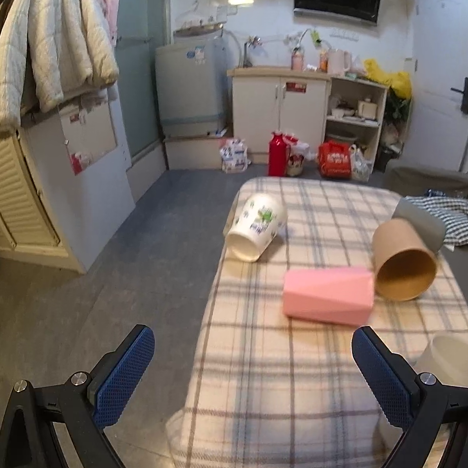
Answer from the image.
Going straight from the pink block at <331, 295> to the white cup at <262, 218> covers 14.5cm.
The real width of the white cup at <262, 218> is roughly 5.7cm.
At its longest, the white cup at <262, 218> measures roughly 10.1cm.
The pink block is at a depth of 23.7cm.
Relative to the camera, the white cup at <262, 218> sits at a depth of 32.4cm.
